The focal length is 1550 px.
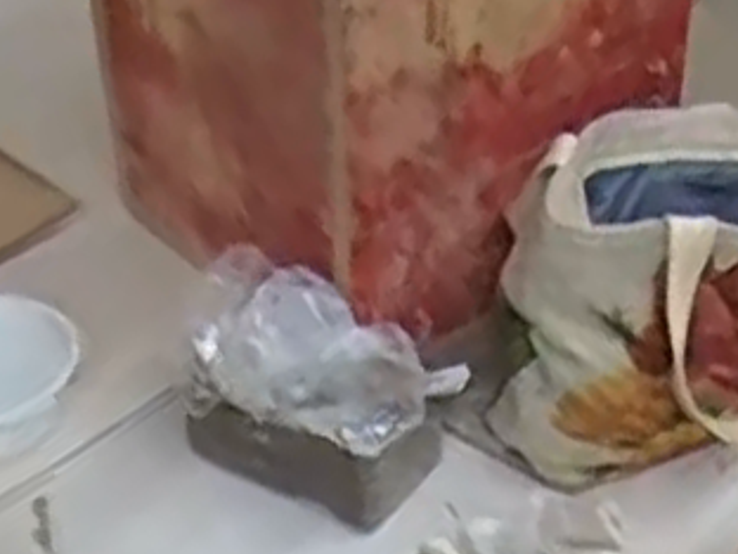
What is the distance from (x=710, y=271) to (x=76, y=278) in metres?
0.415

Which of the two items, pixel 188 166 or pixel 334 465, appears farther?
pixel 188 166

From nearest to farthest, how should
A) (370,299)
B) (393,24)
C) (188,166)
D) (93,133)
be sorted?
(393,24) < (370,299) < (188,166) < (93,133)

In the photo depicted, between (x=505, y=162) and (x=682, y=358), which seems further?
(x=505, y=162)

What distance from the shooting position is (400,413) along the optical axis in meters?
0.770

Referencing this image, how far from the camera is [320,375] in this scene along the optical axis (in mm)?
826

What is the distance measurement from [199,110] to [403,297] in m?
0.161

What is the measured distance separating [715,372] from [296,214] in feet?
0.781

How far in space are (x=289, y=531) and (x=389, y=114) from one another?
0.220 m

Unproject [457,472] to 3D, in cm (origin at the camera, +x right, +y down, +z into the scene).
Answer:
(4.8, 10.5, 83.4)

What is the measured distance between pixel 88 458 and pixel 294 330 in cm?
13.9

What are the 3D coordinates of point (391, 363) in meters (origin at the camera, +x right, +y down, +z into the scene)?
(0.011, 0.044, 0.787)

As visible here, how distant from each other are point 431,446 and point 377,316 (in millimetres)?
75

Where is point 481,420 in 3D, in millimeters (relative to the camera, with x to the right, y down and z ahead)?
(61, 78, 849)

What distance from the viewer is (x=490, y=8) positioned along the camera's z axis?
78.4 centimetres

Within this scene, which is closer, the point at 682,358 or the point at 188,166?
the point at 682,358

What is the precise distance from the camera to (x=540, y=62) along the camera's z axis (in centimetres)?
83.2

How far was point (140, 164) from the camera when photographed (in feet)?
3.225

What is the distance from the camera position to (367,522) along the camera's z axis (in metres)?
0.794

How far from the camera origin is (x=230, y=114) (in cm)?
86.0

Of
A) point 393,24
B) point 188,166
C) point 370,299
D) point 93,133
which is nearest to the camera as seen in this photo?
point 393,24

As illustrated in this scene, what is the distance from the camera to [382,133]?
77.7 cm

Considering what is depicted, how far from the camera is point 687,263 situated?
0.746 metres
